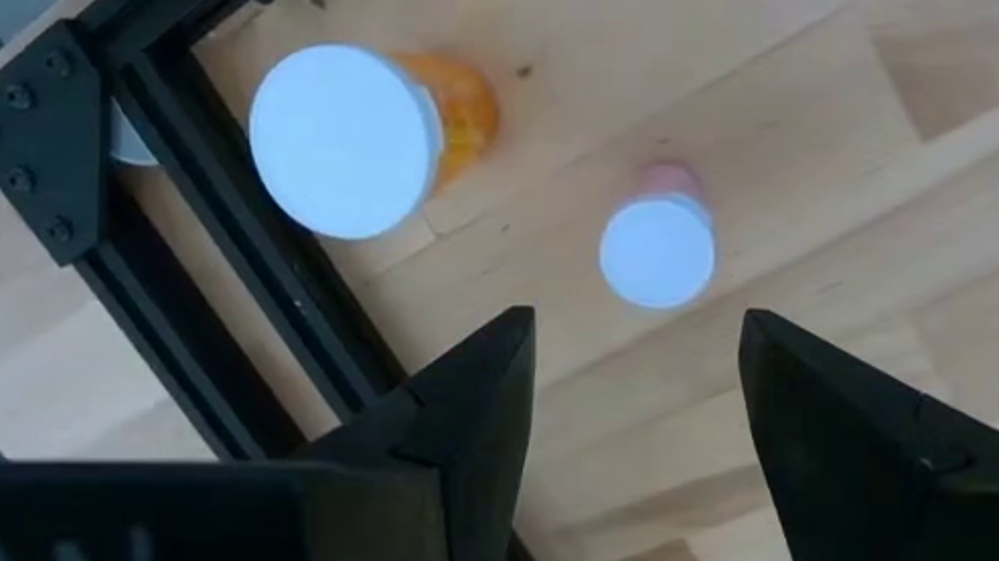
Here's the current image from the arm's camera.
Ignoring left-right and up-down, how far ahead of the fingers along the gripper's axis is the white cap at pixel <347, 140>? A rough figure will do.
Approximately 2 in.

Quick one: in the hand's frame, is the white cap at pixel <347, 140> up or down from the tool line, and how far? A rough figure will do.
Move 1 in up.

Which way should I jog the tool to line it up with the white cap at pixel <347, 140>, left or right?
Left for the white cap at pixel <347, 140>.

